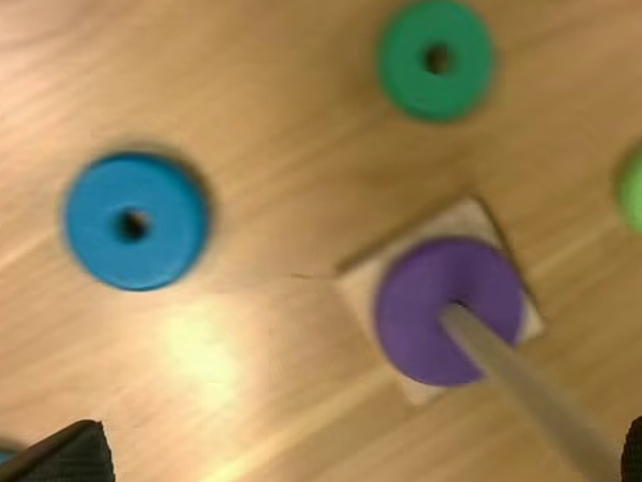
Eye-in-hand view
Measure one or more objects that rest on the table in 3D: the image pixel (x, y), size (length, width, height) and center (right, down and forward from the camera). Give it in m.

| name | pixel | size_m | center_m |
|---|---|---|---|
| blue ring | [134, 220] | [0.064, 0.062, 0.019] | [-0.087, -0.010, 0.273] |

